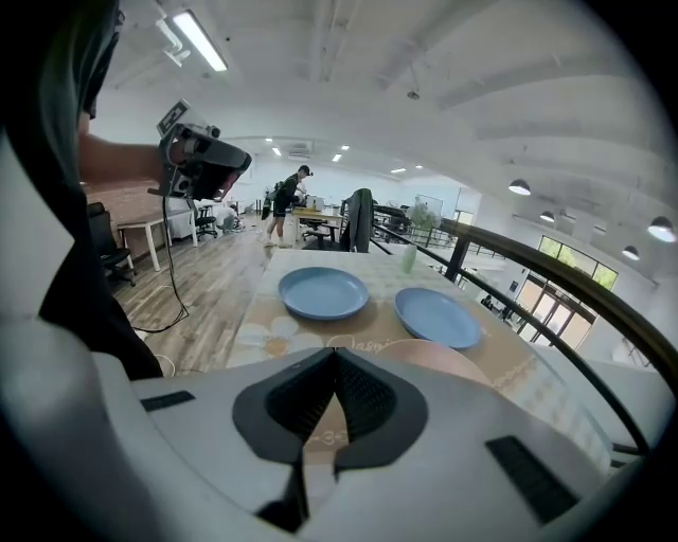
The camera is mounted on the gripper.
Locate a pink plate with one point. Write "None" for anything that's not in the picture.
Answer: [450, 362]
